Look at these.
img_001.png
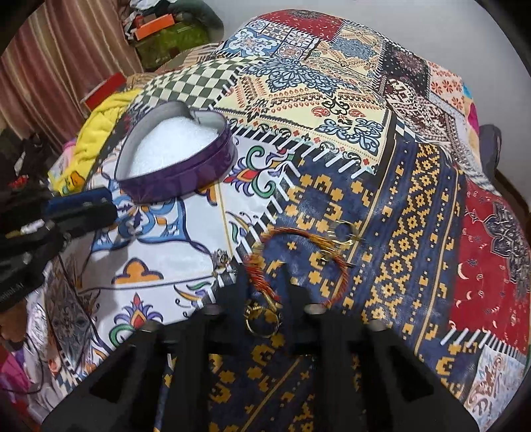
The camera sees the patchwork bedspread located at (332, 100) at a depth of 158 mm.
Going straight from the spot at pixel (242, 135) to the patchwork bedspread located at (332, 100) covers 91 mm.
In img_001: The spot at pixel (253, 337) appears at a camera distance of 103 mm.
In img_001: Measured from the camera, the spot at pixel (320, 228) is 137 mm away.
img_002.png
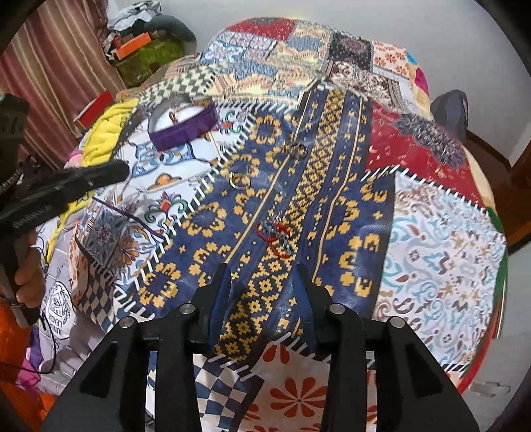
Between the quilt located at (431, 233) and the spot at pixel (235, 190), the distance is 175 mm.
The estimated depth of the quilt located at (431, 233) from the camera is 103 mm.
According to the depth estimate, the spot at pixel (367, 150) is 192 mm from the camera.
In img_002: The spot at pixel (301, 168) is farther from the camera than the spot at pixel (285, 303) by 71 mm.
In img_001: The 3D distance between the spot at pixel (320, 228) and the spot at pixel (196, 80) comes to 223 mm.
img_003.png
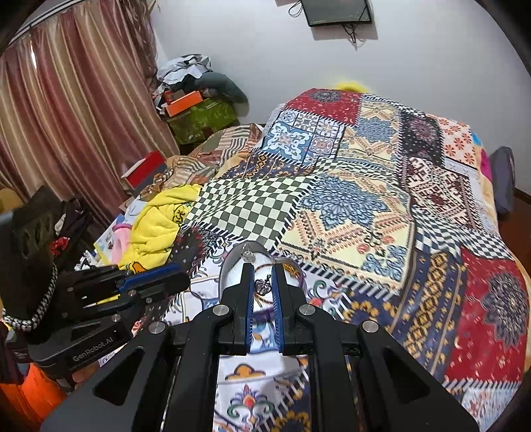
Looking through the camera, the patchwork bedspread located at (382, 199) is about 269 mm away.
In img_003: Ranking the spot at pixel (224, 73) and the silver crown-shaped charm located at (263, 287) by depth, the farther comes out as the spot at pixel (224, 73).
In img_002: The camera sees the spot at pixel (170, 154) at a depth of 239 mm.
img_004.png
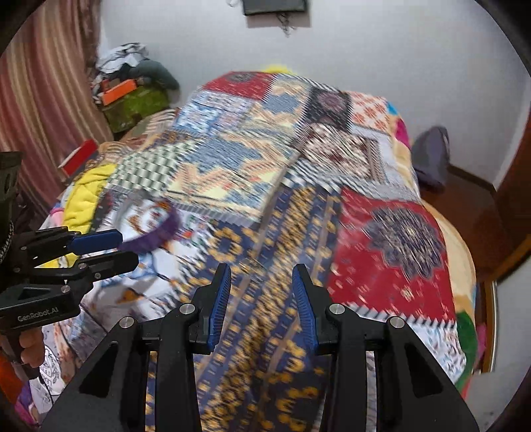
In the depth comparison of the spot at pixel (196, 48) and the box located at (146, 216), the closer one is the box located at (146, 216).
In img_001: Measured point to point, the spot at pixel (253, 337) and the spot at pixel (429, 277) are 125 mm apart.
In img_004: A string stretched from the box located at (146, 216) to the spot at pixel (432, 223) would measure 394 mm.
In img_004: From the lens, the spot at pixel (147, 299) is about 199 mm away.
